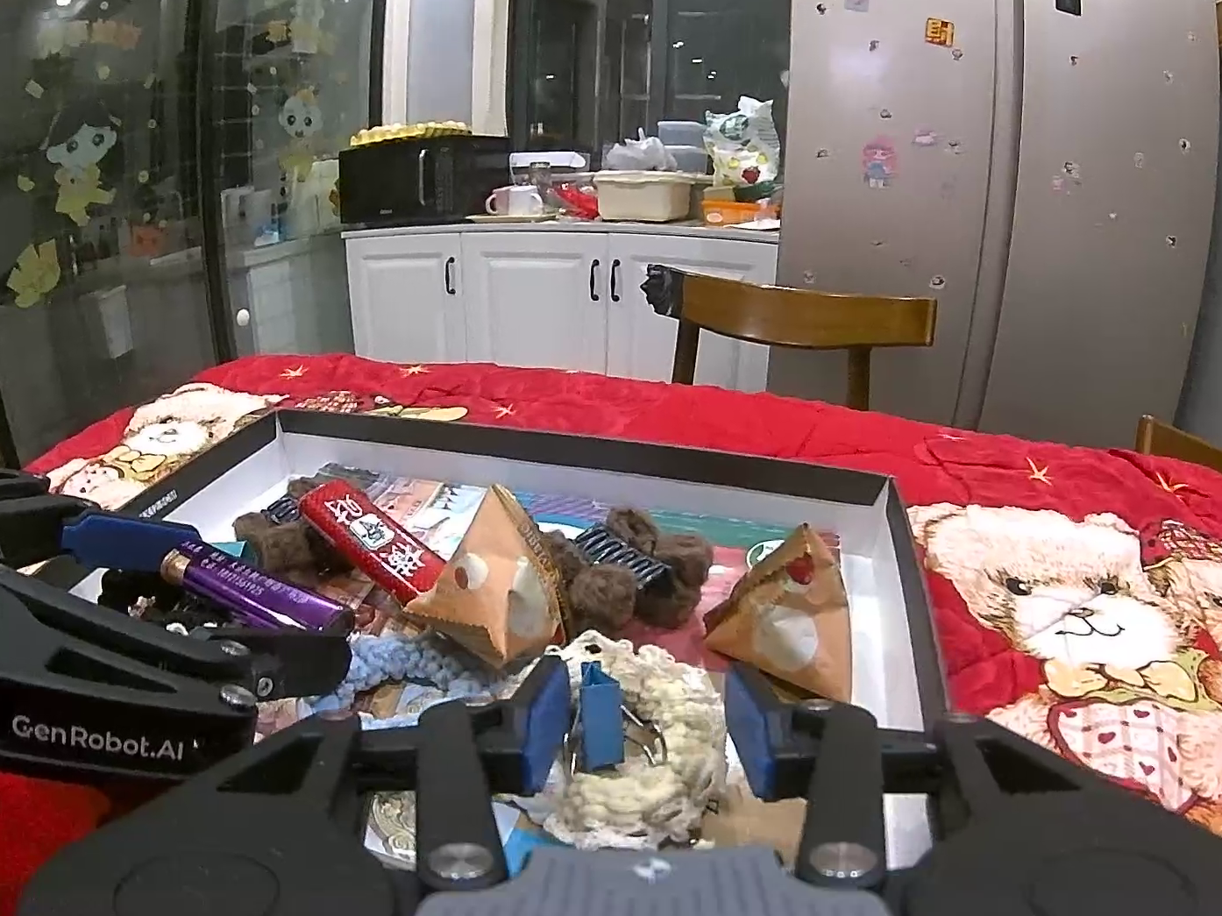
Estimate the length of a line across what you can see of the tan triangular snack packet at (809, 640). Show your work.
Real span: about 4.6 cm
Edge pixels: (747, 573), (851, 685)
Span in the image = sqrt((851 - 747)^2 + (685 - 573)^2) = 153 px
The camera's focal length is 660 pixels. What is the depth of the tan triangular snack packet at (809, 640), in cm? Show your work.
Depth = focal length * real span / span in the image = 660 * 4.6 / 153 = 19.8 cm
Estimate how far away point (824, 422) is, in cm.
43.0
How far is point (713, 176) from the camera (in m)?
1.695
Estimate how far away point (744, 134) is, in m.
1.587
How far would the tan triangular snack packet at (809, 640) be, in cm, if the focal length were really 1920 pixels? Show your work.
Depth = focal length * real span / span in the image = 1920 * 4.6 / 153 = 57.7 cm
